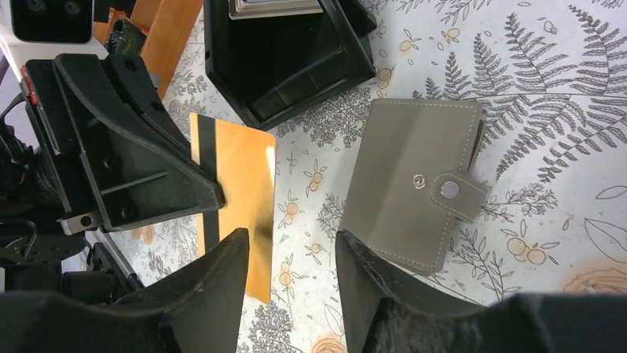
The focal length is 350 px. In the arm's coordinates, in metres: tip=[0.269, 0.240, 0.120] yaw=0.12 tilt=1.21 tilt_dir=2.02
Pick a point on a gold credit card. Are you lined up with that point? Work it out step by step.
Gold credit card: pixel (232, 147)
Spot straight below the gripper: (392, 246)
Error right in the image: about -0.014 m
Error up in the image: about 0.039 m
Image right, in the arm's axes = (cos(yaw), sin(yaw)) = (cos(0.12), sin(0.12)) = (0.993, 0.120)
Image up, in the arm's axes = (-sin(yaw), cos(yaw)) = (-0.120, 0.993)
Move = error right * image right + error up * image up = -0.014 * (0.993, 0.120) + 0.039 * (-0.120, 0.993) = (-0.019, 0.037) m
Goal = tip + move = (0.269, 0.240) + (-0.019, 0.037) = (0.250, 0.277) m
Length of the move = sqrt((-0.019)^2 + 0.037^2) = 0.042 m
Lined up (within 0.02 m)? 0.042 >= 0.02, so no
